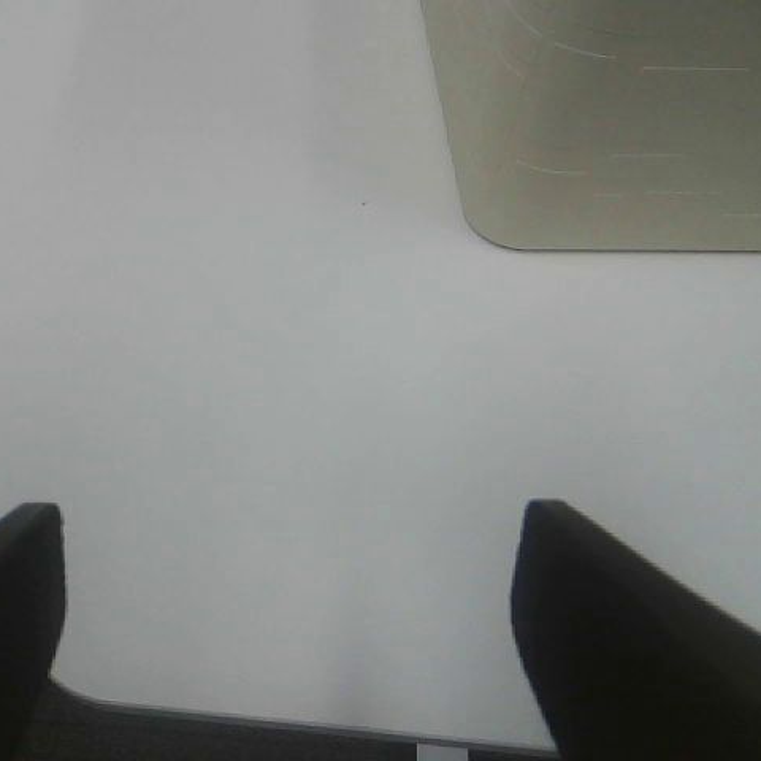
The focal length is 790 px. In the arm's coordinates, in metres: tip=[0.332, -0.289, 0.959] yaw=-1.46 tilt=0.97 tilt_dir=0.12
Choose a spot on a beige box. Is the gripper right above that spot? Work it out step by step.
Beige box: at (614, 122)
Going straight down, the gripper lands: below the image
Offset right in the image ~ 0.146 m
Offset up in the image ~ 0.238 m
Image right, in the arm's axes = (cos(yaw), sin(yaw)) = (cos(-1.46), sin(-1.46)) = (0.111, -0.994)
Image up, in the arm's axes = (-sin(yaw), cos(yaw)) = (0.994, 0.111)
Move = offset right * image right + offset up * image up = 0.146 * (0.111, -0.994) + 0.238 * (0.994, 0.111) = (0.253, -0.119) m
Goal = tip + move = (0.332, -0.289) + (0.253, -0.119) = (0.585, -0.408) m
Distance to move = sqrt(0.253**2 + (-0.119)**2) = 0.280 m
Lined up (within 0.02 m)? 0.280 >= 0.02, so no
